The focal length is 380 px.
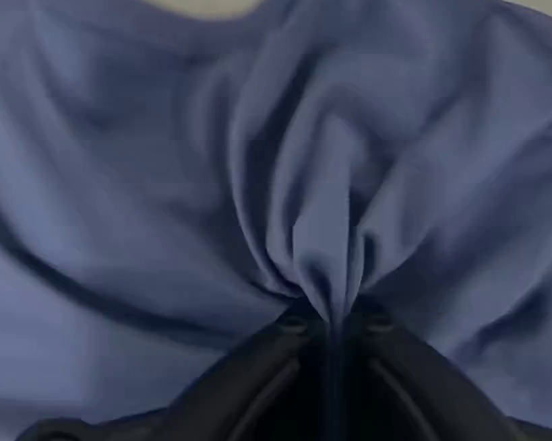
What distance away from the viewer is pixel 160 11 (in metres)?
0.13

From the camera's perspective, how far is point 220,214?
128 mm

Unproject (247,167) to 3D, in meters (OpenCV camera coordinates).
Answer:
(-0.009, -0.017, 0.123)

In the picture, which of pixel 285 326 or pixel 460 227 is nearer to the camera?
pixel 285 326

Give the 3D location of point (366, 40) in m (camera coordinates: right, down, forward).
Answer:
(0.031, -0.062, 0.120)

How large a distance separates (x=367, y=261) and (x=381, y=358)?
0.143 feet

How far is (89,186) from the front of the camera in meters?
0.13

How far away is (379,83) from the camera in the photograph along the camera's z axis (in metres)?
0.12

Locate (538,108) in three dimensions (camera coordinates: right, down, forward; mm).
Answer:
(94, -37, 111)

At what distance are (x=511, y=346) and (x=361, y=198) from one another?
8.0 centimetres

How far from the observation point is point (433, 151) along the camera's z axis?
4.51 inches

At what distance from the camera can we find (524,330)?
11.9 cm

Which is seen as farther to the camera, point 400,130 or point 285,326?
point 400,130

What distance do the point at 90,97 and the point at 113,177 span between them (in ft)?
0.11

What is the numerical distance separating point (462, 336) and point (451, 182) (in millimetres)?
52

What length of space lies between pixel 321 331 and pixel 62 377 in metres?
0.11

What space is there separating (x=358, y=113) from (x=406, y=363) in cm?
7.8

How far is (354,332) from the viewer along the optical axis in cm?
9.3

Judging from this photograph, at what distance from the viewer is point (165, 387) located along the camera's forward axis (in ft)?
0.41

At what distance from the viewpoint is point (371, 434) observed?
84 mm

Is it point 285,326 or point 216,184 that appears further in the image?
point 216,184
